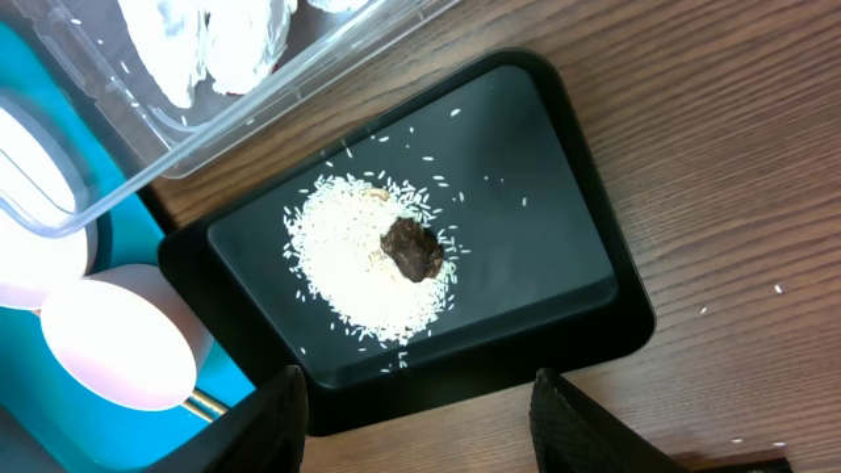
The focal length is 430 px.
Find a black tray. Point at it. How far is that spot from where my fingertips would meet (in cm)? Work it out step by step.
Where the fingertips would meet: pixel (415, 391), depth ~ 9.5 cm
Black tray: pixel (553, 309), depth ~ 28.8 cm
Ahead = object depth - fingertip depth = 28.8 - 9.5 = 19.3 cm
Right of the fingertips ~ 9.3 cm
Down from the fingertips ~ 1.6 cm
Total distance = sqrt(ahead**2 + right**2 + down**2) = sqrt(19.3**2 + 9.3**2 + 1.6**2) = 21.5 cm
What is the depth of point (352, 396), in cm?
34.2
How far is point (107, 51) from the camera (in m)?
0.257
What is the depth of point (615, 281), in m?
0.271
